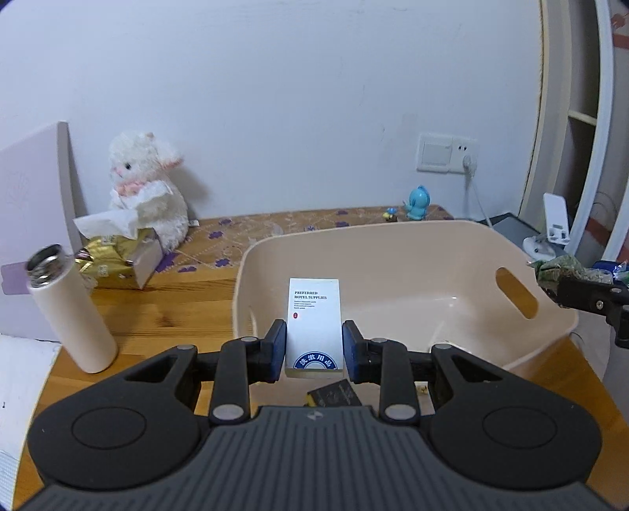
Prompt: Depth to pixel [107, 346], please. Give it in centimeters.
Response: Roughly 27.8 cm.

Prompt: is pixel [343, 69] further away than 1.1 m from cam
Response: No.

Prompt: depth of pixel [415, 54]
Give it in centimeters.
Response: Roughly 48.0 cm.

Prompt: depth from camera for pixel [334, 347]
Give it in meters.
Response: Roughly 0.141 m.

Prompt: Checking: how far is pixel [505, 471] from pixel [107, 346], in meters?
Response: Roughly 0.384 m.

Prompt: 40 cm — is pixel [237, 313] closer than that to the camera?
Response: Yes.

